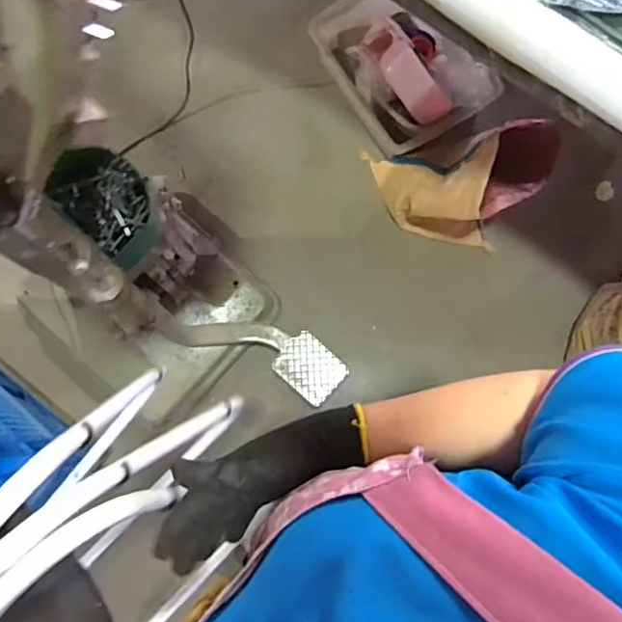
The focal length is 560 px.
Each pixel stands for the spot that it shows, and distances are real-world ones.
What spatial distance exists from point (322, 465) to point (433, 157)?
1322 millimetres

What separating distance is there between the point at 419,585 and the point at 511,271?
57.06 inches

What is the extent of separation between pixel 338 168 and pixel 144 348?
2.527ft

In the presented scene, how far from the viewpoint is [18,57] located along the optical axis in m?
0.28

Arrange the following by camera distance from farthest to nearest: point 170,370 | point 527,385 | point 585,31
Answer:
point 170,370 → point 585,31 → point 527,385

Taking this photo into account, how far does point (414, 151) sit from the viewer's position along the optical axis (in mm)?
1577

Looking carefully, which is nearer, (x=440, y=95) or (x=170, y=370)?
(x=170, y=370)

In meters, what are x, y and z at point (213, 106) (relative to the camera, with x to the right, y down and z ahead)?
(-0.290, -0.607, 1.694)

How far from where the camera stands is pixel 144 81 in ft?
5.12

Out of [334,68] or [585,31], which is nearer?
[585,31]

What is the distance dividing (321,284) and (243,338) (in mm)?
346

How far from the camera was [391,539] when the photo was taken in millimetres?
244

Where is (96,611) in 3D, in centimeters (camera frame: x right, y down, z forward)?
(-14.0, 19.7, 35.4)

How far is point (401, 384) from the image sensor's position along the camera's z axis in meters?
1.48

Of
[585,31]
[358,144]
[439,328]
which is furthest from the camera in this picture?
[358,144]

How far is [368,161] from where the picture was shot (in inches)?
64.54

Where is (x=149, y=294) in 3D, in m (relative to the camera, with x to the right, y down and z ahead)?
(-0.374, -0.036, 1.295)

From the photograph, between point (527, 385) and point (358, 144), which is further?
point (358, 144)

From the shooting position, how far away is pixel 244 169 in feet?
5.53

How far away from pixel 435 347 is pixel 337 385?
33.1 cm

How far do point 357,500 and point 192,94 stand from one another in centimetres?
159.5

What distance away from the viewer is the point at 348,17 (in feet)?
5.17

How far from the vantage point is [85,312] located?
1312mm
